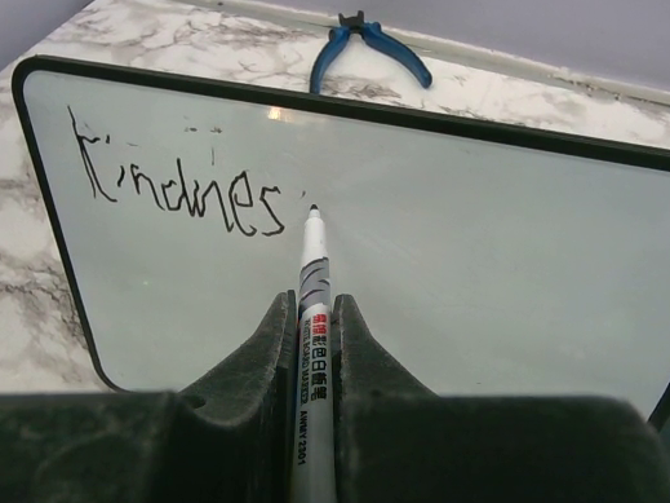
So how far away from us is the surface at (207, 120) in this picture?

I'd estimate 20.3 cm.

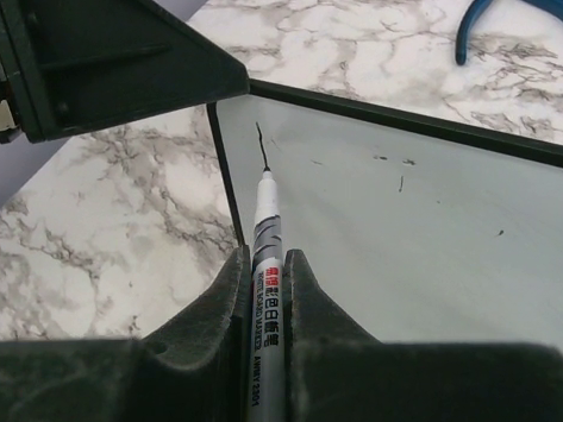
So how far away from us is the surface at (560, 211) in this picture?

I'd estimate 15.9 cm.

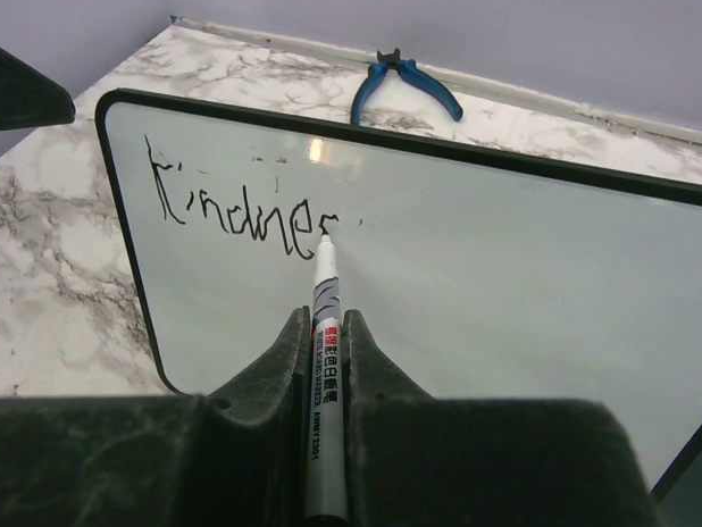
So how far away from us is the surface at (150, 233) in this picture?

I'd estimate 24.1 cm.

